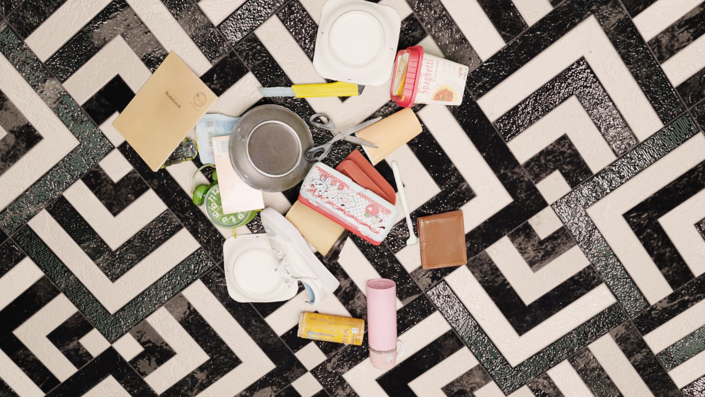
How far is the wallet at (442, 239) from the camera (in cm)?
110.1
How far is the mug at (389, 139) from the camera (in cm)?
103.3
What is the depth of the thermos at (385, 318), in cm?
113.3
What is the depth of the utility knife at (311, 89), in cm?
104.2
